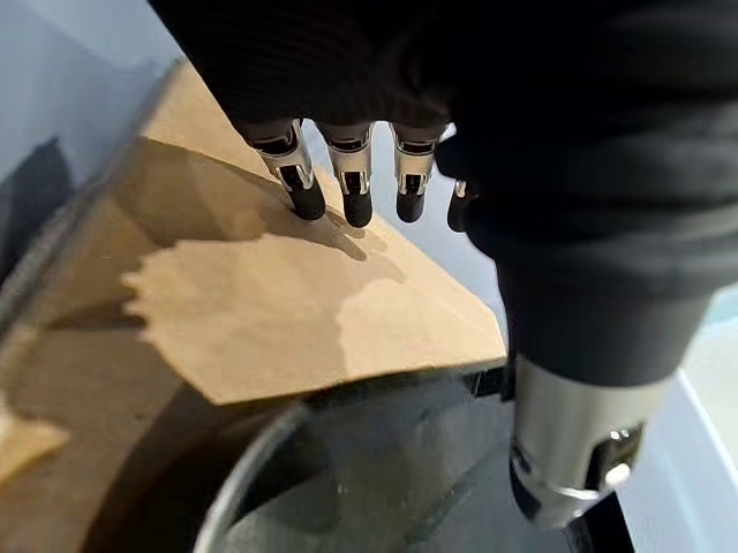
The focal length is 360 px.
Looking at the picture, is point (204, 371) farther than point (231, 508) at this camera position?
Yes

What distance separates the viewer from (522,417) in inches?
3.01

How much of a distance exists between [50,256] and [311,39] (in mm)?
83

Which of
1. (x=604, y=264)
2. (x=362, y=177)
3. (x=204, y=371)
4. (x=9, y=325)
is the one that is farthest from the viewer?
(x=362, y=177)

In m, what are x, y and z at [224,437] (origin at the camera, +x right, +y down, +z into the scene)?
(-0.038, 0.035, 0.089)

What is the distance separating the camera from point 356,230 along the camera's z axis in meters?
0.210

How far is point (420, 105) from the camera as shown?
7.6 centimetres

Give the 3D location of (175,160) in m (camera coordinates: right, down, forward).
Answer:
(-0.075, -0.051, 0.135)

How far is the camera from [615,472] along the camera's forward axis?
73mm

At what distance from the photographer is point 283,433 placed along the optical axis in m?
0.096

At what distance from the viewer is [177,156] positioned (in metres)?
0.136

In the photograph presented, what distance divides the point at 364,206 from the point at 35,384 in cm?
13.1

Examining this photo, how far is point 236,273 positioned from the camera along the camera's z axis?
0.124 metres

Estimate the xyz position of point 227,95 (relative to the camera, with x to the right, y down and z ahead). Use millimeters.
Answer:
(-34, -46, 83)

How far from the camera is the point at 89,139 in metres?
0.149

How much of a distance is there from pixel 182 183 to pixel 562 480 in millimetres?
146

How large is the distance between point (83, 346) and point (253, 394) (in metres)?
0.042

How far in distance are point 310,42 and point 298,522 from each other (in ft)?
0.376

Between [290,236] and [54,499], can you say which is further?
[290,236]

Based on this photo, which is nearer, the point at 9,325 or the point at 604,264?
the point at 604,264

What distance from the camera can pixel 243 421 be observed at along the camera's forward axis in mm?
97

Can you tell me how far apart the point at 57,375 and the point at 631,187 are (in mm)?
108

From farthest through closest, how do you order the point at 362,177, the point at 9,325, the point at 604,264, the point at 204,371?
the point at 362,177 → the point at 204,371 → the point at 9,325 → the point at 604,264
